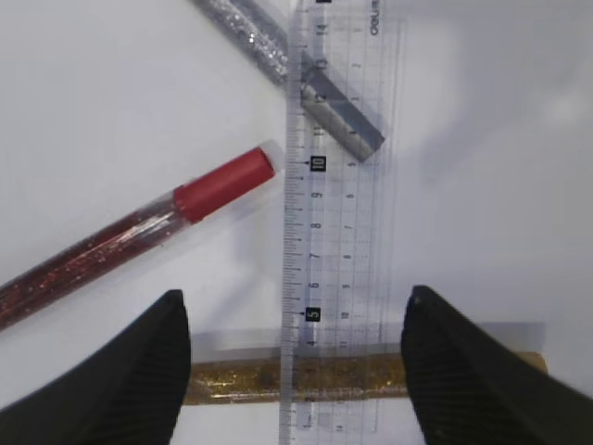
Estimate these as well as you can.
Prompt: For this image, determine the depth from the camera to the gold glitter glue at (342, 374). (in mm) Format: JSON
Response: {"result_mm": 158}

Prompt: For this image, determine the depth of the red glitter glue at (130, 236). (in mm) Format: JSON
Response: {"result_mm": 153}

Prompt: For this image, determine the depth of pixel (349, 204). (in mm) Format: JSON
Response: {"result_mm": 152}

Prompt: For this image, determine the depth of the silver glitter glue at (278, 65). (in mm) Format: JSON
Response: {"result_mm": 144}

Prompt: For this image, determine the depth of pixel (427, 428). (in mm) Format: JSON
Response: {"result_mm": 103}

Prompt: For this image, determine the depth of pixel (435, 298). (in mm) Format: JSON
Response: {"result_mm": 108}

